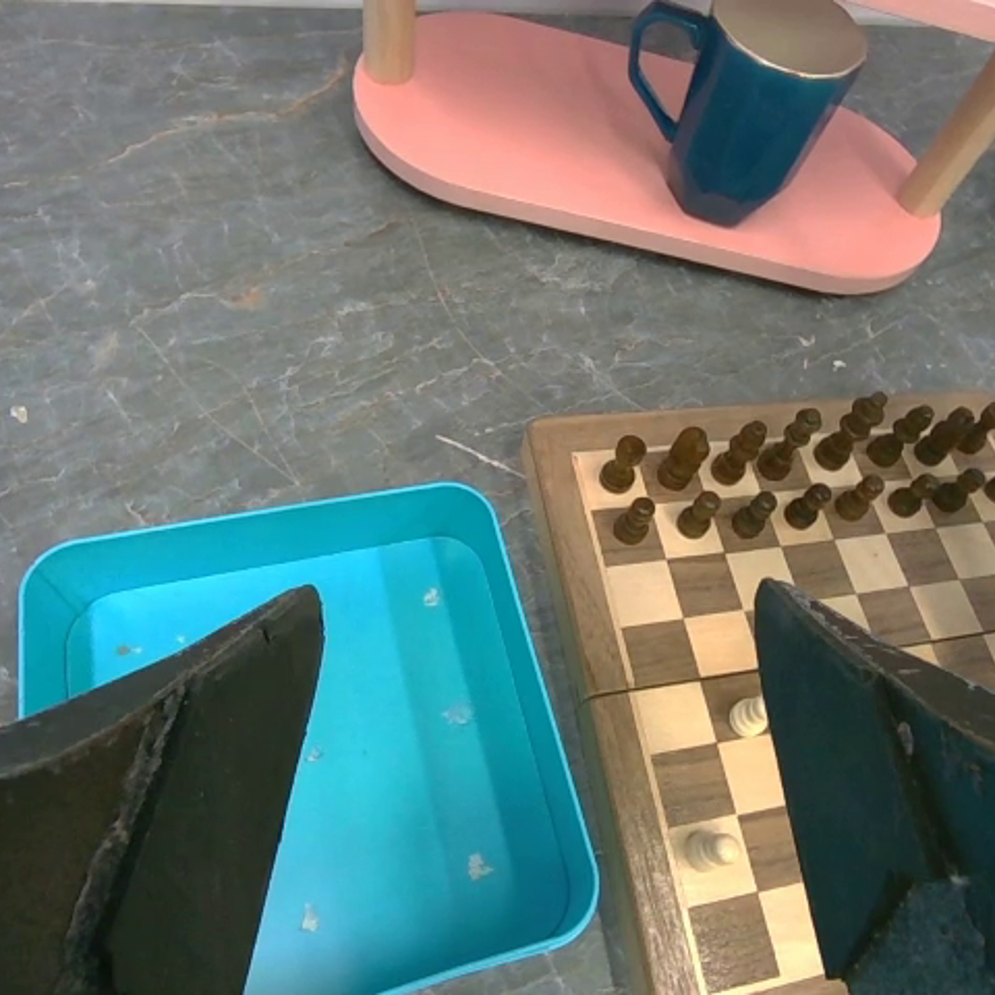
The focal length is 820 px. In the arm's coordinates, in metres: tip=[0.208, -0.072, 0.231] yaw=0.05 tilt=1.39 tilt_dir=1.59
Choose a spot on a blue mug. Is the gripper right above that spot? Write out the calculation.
Blue mug: pixel (780, 61)
Going straight down, the gripper lands at: (453, 804)
Offset right in the picture ~ 0.133 m
Offset up in the picture ~ 0.327 m
Picture right, in the arm's axes = (cos(yaw), sin(yaw)) = (cos(0.05), sin(0.05)) = (0.999, 0.050)
Picture up, in the arm's axes = (-sin(yaw), cos(yaw)) = (-0.050, 0.999)
Move = offset right * picture right + offset up * picture up = 0.133 * (0.999, 0.050) + 0.327 * (-0.050, 0.999) = (0.117, 0.333) m
Goal = tip + move = (0.208, -0.072) + (0.117, 0.333) = (0.325, 0.261) m
Length of the move = sqrt(0.117**2 + 0.333**2) = 0.353 m
Lined up (within 0.02 m)? 0.353 >= 0.02, so no
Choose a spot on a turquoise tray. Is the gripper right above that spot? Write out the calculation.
Turquoise tray: pixel (436, 861)
Going straight down, the gripper lands at: (453, 804)
Offset right in the picture ~ -0.006 m
Offset up in the picture ~ -0.022 m
Picture right, in the arm's axes = (cos(yaw), sin(yaw)) = (cos(0.05), sin(0.05)) = (0.999, 0.050)
Picture up, in the arm's axes = (-sin(yaw), cos(yaw)) = (-0.050, 0.999)
Move = offset right * picture right + offset up * picture up = -0.006 * (0.999, 0.050) + (-0.022) * (-0.050, 0.999) = (-0.005, -0.022) m
Goal = tip + move = (0.208, -0.072) + (-0.005, -0.022) = (0.203, -0.094) m
Length of the move = sqrt((-0.005)**2 + (-0.022)**2) = 0.023 m
Lined up (within 0.02 m)? 0.023 >= 0.02, so no
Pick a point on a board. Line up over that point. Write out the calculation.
Board: pixel (964, 589)
Going straight down, the gripper lands at: (453, 804)
Offset right in the picture ~ 0.251 m
Offset up in the picture ~ 0.105 m
Picture right, in the arm's axes = (cos(yaw), sin(yaw)) = (cos(0.05), sin(0.05)) = (0.999, 0.050)
Picture up, in the arm's axes = (-sin(yaw), cos(yaw)) = (-0.050, 0.999)
Move = offset right * picture right + offset up * picture up = 0.251 * (0.999, 0.050) + 0.105 * (-0.050, 0.999) = (0.245, 0.117) m
Goal = tip + move = (0.208, -0.072) + (0.245, 0.117) = (0.453, 0.045) m
Length of the move = sqrt(0.245**2 + 0.117**2) = 0.272 m
Lined up before moving (within 0.02 m)? 0.272 >= 0.02, so no
